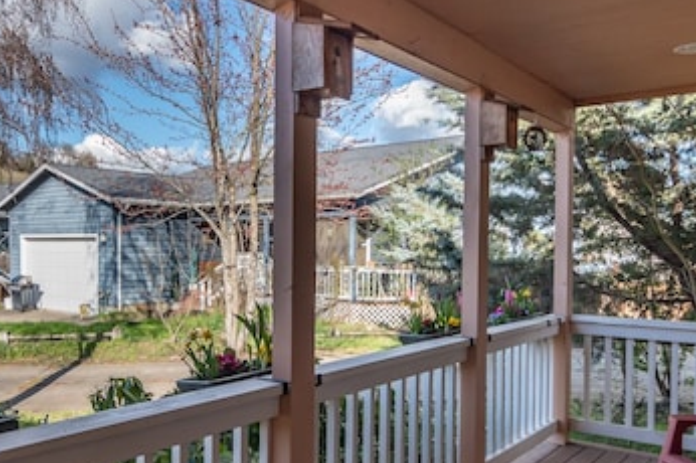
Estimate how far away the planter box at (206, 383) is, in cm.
235.4
